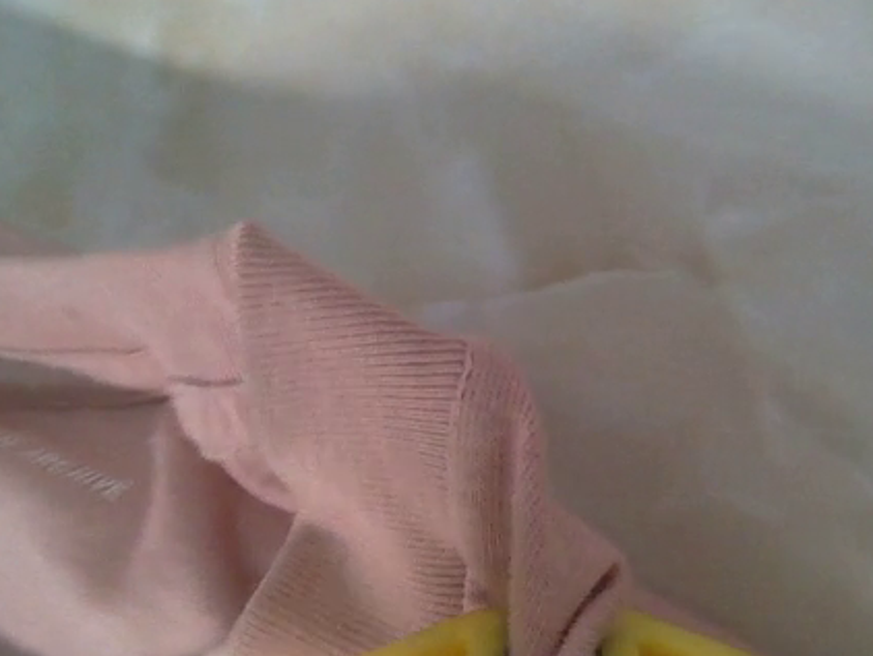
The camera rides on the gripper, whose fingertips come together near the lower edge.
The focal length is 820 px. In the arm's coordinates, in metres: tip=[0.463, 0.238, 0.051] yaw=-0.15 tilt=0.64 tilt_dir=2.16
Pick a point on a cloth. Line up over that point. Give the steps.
Cloth: pixel (195, 476)
Where the gripper would land: (662, 572)
Error right in the image ≈ -0.081 m
Error up in the image ≈ 0.012 m
Image right, in the arm's axes = (cos(yaw), sin(yaw)) = (cos(-0.15), sin(-0.15)) = (0.989, -0.149)
Image up, in the arm's axes = (-sin(yaw), cos(yaw)) = (0.149, 0.989)
Move = error right × image right + error up × image up = -0.081 × (0.989, -0.149) + 0.012 × (0.149, 0.989) = (-0.078, 0.024) m
New position = tip + move = (0.463, 0.238) + (-0.078, 0.024) = (0.385, 0.262) m
Length of the move = √((-0.078)² + 0.024²) = 0.082 m
Lined up before moving (within 0.02 m)? 0.082 ≥ 0.02, so no
